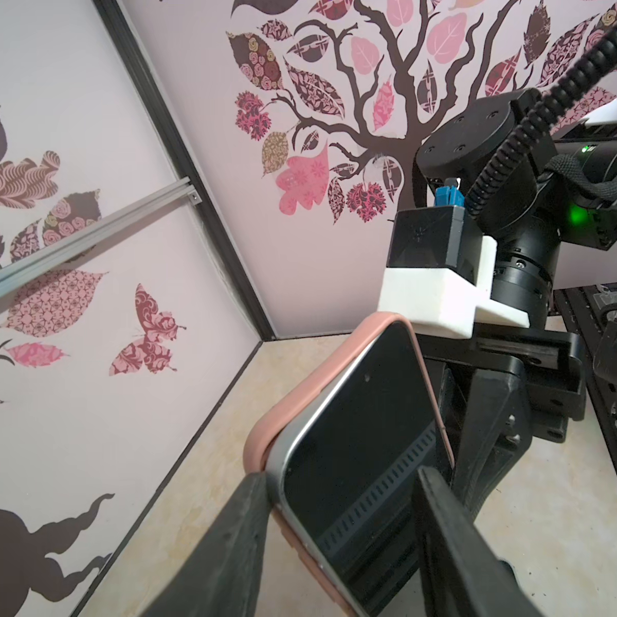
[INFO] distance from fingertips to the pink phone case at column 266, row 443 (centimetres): 2.3
